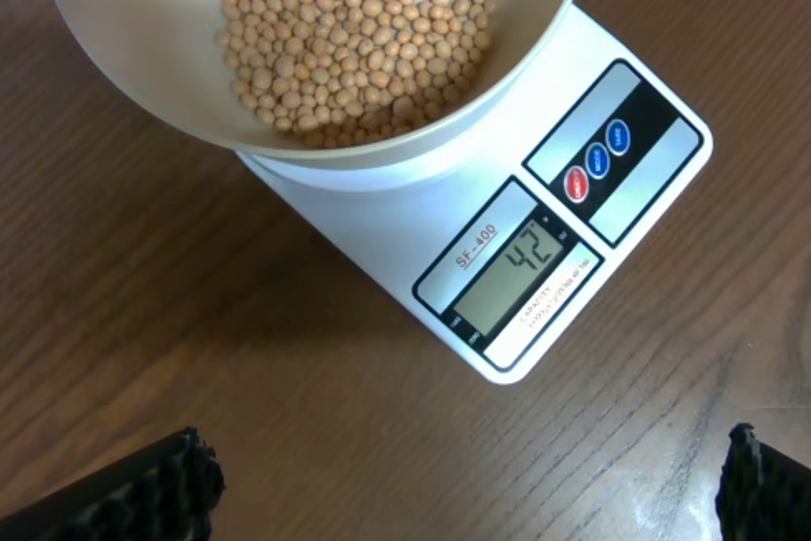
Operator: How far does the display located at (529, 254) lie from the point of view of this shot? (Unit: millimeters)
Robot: About 238 mm.
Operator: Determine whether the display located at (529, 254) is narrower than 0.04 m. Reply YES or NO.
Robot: YES
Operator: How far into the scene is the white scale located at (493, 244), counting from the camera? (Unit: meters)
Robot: Looks like 0.237 m.
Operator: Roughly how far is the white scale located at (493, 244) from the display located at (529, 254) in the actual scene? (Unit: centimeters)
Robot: I get 1.7 cm.
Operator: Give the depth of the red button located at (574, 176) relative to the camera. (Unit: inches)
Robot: 9.5 in.
